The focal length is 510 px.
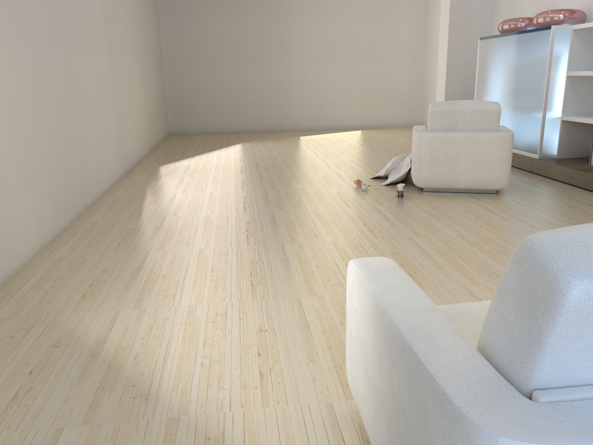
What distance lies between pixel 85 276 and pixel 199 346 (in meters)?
1.18

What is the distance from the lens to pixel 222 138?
32.3 ft

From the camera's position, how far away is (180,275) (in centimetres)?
299

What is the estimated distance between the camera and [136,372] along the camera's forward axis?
201 centimetres

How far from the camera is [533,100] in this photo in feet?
18.8

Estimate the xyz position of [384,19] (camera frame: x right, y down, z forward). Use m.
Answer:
(1.80, -4.17, 10.56)

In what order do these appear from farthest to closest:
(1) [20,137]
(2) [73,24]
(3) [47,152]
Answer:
(2) [73,24] → (3) [47,152] → (1) [20,137]

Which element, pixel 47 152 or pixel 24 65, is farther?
pixel 47 152

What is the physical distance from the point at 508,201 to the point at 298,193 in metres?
1.92

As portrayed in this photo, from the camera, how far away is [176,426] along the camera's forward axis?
1.69 metres

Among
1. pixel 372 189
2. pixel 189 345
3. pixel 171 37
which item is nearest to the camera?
pixel 189 345

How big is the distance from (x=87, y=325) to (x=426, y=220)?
2.61m

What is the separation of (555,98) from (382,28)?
580cm

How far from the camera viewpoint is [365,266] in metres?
1.48

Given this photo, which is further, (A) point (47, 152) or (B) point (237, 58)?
(B) point (237, 58)

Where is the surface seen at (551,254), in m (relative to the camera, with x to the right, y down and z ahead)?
(0.41, 0.05, 0.82)

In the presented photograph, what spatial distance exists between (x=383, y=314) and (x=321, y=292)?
1.51 metres

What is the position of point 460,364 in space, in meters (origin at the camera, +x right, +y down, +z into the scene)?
(0.31, 0.27, 0.96)

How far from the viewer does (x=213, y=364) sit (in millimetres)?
2052

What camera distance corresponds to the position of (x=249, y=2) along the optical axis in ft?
33.3

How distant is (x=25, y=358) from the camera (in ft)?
6.96

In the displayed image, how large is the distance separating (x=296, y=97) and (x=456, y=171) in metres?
6.54

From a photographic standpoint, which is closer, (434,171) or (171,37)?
(434,171)
